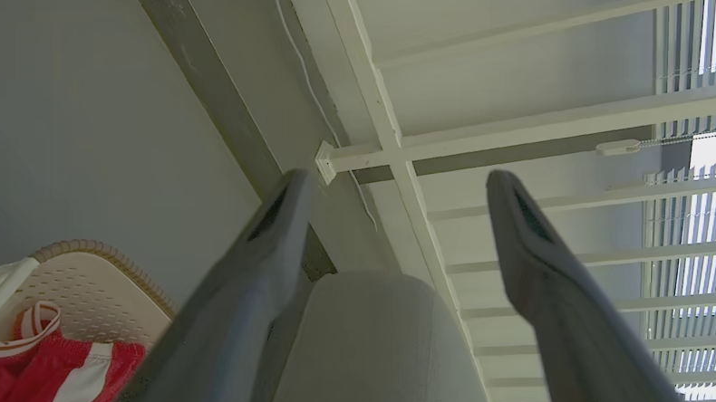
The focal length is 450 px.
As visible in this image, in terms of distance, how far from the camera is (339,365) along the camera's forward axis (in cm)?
65.6

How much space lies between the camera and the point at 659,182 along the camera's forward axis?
3.159 feet

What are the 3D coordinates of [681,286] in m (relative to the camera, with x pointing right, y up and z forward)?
(0.815, -0.218, 1.075)

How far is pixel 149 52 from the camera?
2.098 feet

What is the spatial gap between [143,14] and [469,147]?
1.967 ft

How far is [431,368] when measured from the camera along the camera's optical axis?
0.650 meters

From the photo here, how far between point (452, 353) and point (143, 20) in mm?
684

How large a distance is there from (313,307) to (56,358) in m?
0.396

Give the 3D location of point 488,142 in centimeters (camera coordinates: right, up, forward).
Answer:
(25.6, 11.4, 83.8)

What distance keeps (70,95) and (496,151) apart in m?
0.875

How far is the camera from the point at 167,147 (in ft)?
2.161

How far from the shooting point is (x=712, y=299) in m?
1.058

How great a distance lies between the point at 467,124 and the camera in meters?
1.099

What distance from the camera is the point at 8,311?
0.434 metres

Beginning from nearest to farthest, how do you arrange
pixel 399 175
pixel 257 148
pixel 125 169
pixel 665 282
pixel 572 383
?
pixel 572 383
pixel 125 169
pixel 257 148
pixel 399 175
pixel 665 282

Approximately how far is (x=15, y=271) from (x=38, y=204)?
7.99 inches

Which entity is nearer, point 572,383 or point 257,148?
point 572,383

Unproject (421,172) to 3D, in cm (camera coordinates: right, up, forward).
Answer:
(17.2, 7.7, 116.4)

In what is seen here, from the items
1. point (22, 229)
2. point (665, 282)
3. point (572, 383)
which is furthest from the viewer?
point (665, 282)

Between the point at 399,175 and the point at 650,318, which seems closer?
the point at 399,175

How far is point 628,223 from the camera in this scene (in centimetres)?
106.0

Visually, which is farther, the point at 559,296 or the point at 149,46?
the point at 149,46

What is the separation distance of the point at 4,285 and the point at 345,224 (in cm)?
75.6
